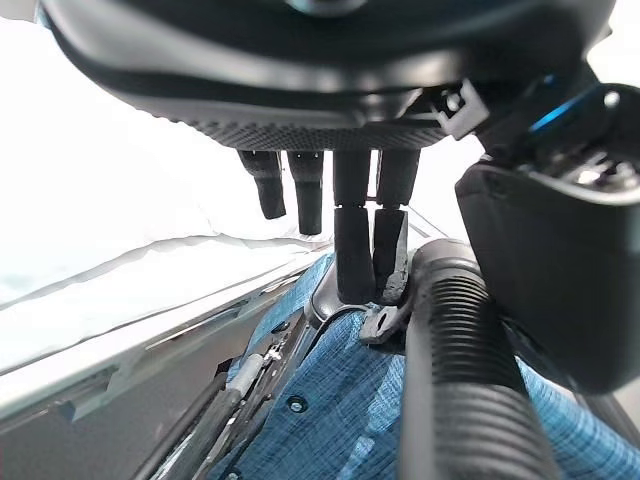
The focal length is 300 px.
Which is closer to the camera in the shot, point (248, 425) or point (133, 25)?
point (133, 25)

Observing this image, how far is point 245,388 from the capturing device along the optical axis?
16.7cm

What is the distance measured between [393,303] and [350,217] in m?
0.033

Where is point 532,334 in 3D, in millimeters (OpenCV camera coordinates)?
(41, 17, 63)

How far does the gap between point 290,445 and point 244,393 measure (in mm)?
37

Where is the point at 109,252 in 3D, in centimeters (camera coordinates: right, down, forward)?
(-15.8, 0.1, 21.3)

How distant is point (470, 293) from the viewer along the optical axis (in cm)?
7.0

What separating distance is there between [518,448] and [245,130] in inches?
2.86

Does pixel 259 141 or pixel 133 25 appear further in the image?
pixel 259 141

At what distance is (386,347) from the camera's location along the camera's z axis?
10.9cm

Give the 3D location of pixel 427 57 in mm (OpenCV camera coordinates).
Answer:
(13, -28, 44)

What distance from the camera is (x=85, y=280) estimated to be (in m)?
0.215

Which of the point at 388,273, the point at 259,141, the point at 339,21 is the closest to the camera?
the point at 339,21

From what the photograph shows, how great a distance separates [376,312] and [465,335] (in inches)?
2.25

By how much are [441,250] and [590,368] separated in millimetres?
43

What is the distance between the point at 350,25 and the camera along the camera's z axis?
4.1cm

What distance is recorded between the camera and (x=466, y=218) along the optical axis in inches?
2.48

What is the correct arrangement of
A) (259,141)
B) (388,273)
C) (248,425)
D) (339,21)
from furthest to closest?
(248,425)
(388,273)
(259,141)
(339,21)

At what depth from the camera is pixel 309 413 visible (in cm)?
14.6

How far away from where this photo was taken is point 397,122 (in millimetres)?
60

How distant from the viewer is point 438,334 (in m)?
0.063

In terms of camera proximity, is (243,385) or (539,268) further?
(243,385)
